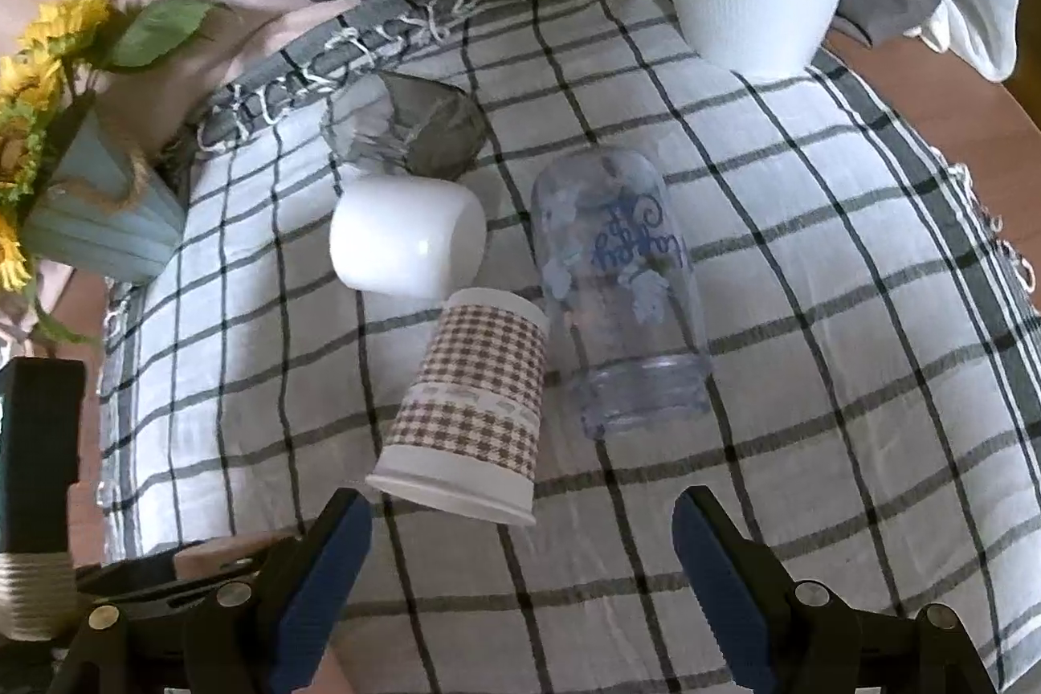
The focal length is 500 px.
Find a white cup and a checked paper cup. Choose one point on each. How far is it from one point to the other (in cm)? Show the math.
White cup: at (403, 237), depth ≈ 23.2 cm
Checked paper cup: at (462, 447), depth ≈ 18.3 cm
Difference in the image plane ≈ 10.0 cm
Depth difference = 23.2 - 18.3 = 4.9 cm
Straight-line distance = √(difference in the image plane² + depth difference²) = √(10.0² + 4.9²) = 11.1 cm
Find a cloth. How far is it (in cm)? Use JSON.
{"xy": [542, 683], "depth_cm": 20.3}
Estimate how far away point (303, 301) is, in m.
0.31
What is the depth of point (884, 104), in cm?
24.0
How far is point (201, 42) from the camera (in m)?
0.32
